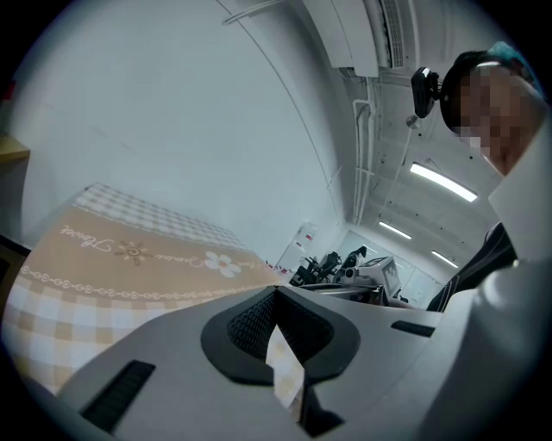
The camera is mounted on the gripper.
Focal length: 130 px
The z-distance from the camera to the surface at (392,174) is 2.7 metres.
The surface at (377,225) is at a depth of 4.2 metres.
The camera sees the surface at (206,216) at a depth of 1.0 metres.
